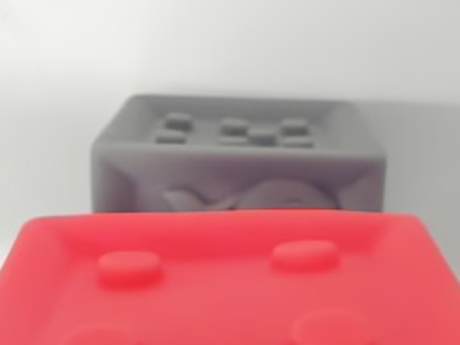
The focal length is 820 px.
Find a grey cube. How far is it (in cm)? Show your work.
Position in the image: (171, 153)
Edges: (92, 153), (383, 153)
Size in pixels = 383 - 92 = 291 px
Actual size ~ 5.3 cm
Distance from the camera = focal length * actual size / size in pixels = 820 * 5.3 / 291 = 14.9 cm
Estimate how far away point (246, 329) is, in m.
0.082
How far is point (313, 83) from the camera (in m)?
0.197
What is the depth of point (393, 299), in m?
0.088
